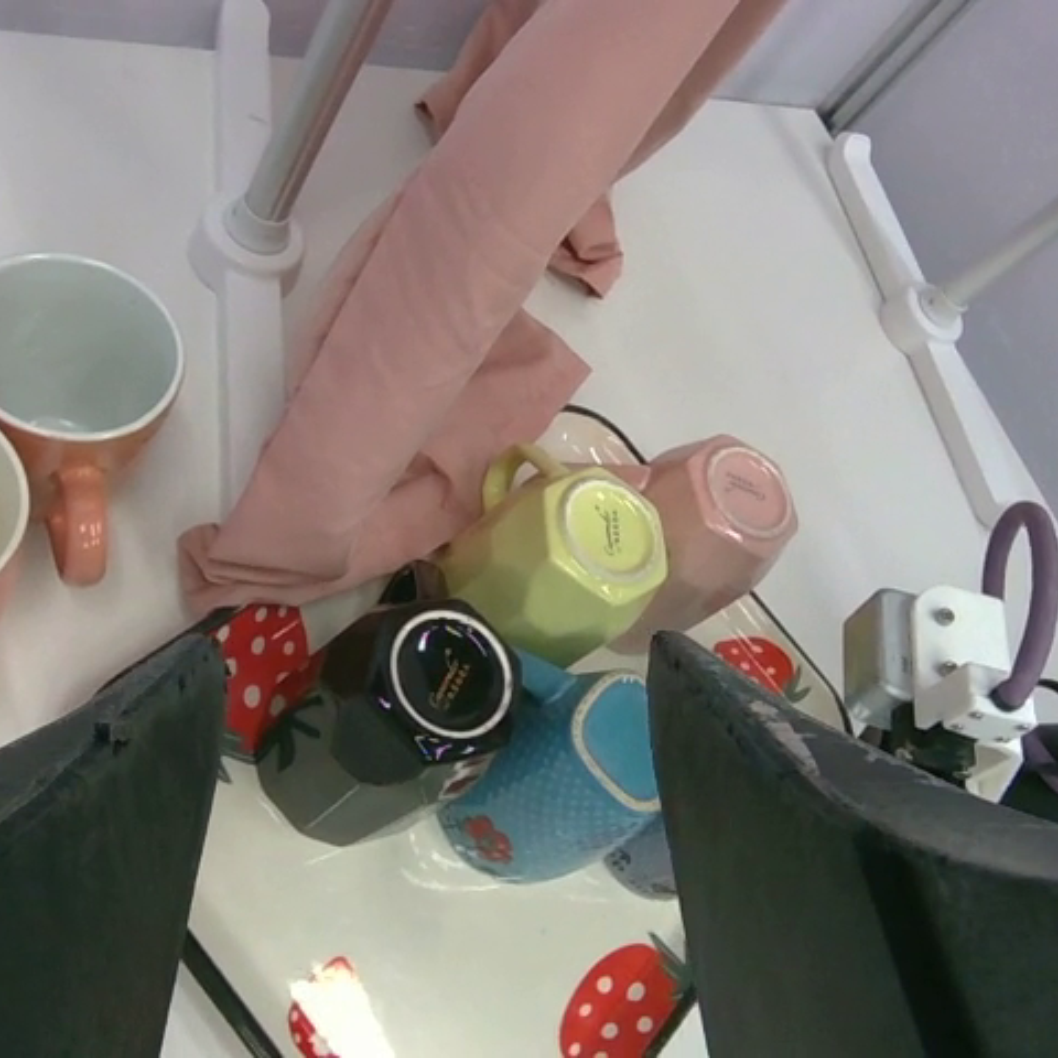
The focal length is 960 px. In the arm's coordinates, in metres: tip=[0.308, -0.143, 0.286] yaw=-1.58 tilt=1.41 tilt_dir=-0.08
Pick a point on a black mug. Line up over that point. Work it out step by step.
Black mug: pixel (386, 739)
Where the gripper would land: (173, 898)
Offset right in the image ≈ 0.053 m
Offset up in the image ≈ 0.041 m
Image right, in the arm's axes = (cos(yaw), sin(yaw)) = (cos(-1.58), sin(-1.58)) = (-0.009, -1.000)
Image up, in the arm's axes = (-sin(yaw), cos(yaw)) = (1.000, -0.009)
Move = offset right * image right + offset up * image up = 0.053 * (-0.009, -1.000) + 0.041 * (1.000, -0.009) = (0.041, -0.053) m
Goal = tip + move = (0.308, -0.143) + (0.041, -0.053) = (0.349, -0.196) m
Distance to move = sqrt(0.041^2 + (-0.053)^2) = 0.067 m
Lined up already (within 0.02 m)? 0.067 >= 0.02, so no
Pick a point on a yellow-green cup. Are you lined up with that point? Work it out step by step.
Yellow-green cup: pixel (556, 567)
Where the gripper would land: (173, 898)
Offset right in the image ≈ 0.118 m
Offset up in the image ≈ 0.114 m
Image right, in the arm's axes = (cos(yaw), sin(yaw)) = (cos(-1.58), sin(-1.58)) = (-0.009, -1.000)
Image up, in the arm's axes = (-sin(yaw), cos(yaw)) = (1.000, -0.009)
Move = offset right * image right + offset up * image up = 0.118 * (-0.009, -1.000) + 0.114 * (1.000, -0.009) = (0.113, -0.119) m
Goal = tip + move = (0.308, -0.143) + (0.113, -0.119) = (0.421, -0.262) m
Distance to move = sqrt(0.113^2 + (-0.119)^2) = 0.164 m
Lined up (within 0.02 m)? 0.164 >= 0.02, so no
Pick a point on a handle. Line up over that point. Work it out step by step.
Handle: pixel (76, 519)
Where the gripper would land: (173, 898)
Offset right in the image ≈ -0.060 m
Offset up in the image ≈ 0.113 m
Image right, in the arm's axes = (cos(yaw), sin(yaw)) = (cos(-1.58), sin(-1.58)) = (-0.009, -1.000)
Image up, in the arm's axes = (-sin(yaw), cos(yaw)) = (1.000, -0.009)
Move = offset right * image right + offset up * image up = -0.060 * (-0.009, -1.000) + 0.113 * (1.000, -0.009) = (0.114, 0.059) m
Goal = tip + move = (0.308, -0.143) + (0.114, 0.059) = (0.422, -0.084) m
Distance to move = sqrt(0.114^2 + 0.059^2) = 0.128 m
Lined up already (within 0.02 m)? 0.128 >= 0.02, so no
